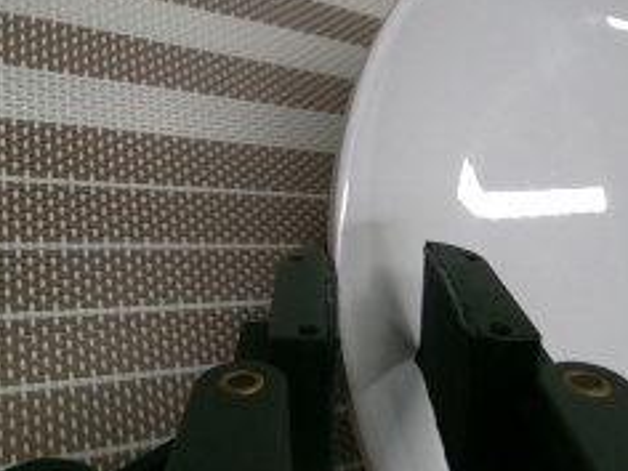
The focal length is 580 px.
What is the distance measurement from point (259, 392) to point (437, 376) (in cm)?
3.1

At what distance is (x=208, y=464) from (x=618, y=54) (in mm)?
172

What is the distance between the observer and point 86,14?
4.93 inches

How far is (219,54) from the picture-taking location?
0.140m

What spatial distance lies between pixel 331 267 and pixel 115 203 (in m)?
0.050

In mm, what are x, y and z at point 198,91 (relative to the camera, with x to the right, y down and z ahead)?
(-26, -33, 134)

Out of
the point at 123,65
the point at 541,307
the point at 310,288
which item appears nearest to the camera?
the point at 310,288

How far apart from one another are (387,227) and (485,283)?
3.7 cm

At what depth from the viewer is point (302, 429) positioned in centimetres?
7.6

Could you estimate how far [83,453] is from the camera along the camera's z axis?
101mm

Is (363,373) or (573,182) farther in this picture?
(573,182)

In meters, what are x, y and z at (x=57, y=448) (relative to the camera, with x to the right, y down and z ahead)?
(-0.045, 0.037, 0.100)

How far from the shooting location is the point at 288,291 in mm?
85

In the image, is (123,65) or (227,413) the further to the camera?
(123,65)

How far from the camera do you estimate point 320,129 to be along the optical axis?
0.494 ft

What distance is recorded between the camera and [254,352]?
3.28 inches

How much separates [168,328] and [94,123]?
0.146 feet

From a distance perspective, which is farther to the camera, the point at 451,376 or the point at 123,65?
the point at 123,65

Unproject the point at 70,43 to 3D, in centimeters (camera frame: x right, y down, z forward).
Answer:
(-5.0, -3.9, 12.2)

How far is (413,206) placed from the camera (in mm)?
126

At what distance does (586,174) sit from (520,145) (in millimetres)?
25

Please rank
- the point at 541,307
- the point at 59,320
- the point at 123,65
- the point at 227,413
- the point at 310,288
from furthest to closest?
the point at 541,307
the point at 123,65
the point at 59,320
the point at 310,288
the point at 227,413

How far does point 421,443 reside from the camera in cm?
9.6
